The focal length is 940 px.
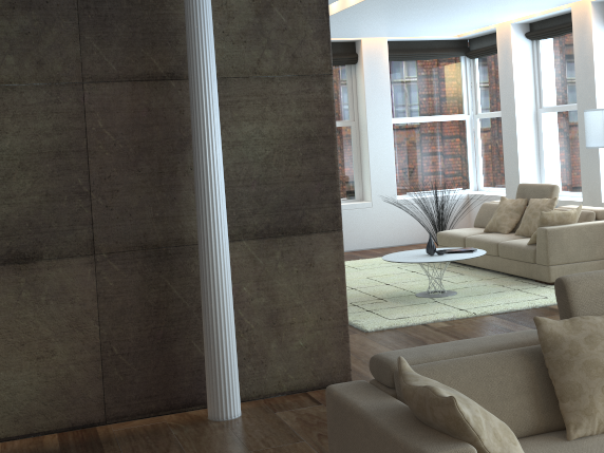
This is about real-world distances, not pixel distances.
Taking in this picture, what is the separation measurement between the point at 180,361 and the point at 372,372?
218cm

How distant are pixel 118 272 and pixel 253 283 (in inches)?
32.2

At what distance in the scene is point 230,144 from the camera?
5801 millimetres

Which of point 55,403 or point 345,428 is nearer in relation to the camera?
point 345,428

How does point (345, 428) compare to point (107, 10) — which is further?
point (107, 10)

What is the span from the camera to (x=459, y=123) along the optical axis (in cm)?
1405

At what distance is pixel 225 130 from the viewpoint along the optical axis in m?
5.79

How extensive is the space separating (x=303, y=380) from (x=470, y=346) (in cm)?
234

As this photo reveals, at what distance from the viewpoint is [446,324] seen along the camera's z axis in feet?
25.5

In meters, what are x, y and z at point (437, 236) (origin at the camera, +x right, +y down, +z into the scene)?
(1.68, 0.12, 11.51)

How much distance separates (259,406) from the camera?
5828 millimetres

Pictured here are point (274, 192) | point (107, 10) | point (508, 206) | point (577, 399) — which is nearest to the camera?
point (577, 399)

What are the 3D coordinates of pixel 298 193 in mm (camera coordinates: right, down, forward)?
(-22, -209, 5953)

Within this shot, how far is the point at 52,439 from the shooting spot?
18.1 feet

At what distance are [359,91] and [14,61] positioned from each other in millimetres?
8448

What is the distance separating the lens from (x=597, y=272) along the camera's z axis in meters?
3.97

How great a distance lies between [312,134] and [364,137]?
7.52m

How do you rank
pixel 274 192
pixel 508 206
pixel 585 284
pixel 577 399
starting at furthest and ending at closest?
pixel 508 206
pixel 274 192
pixel 585 284
pixel 577 399

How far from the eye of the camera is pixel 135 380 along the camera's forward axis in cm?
573

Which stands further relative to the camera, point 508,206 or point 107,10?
point 508,206

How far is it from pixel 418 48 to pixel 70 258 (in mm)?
9133

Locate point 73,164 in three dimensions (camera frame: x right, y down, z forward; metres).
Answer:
(-1.32, -0.37, 5.54)

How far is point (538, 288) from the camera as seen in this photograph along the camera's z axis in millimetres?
9021
